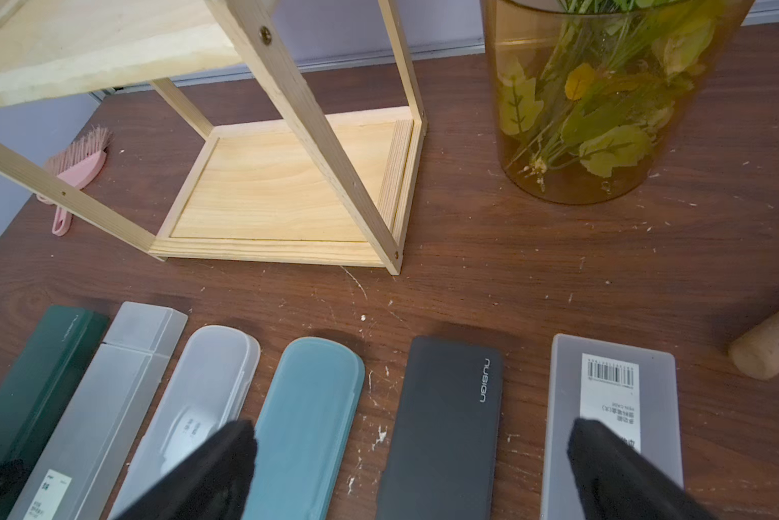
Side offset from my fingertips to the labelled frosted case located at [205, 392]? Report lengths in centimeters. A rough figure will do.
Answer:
18 centimeters left.
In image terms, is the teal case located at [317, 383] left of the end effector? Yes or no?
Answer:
Yes.
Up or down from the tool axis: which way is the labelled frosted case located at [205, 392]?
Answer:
Down.
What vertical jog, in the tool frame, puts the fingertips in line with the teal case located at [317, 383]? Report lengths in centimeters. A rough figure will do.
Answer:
13 centimeters down.
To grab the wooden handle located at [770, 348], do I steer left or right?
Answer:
Right.
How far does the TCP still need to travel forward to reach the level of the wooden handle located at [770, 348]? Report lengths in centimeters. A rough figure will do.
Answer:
9 centimeters.
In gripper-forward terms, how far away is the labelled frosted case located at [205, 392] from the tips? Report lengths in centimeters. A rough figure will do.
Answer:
16 centimeters.
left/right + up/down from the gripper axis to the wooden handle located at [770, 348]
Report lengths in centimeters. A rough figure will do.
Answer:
22 centimeters right and 5 centimeters down.
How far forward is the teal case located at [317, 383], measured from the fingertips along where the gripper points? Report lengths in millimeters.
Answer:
143 millimeters.
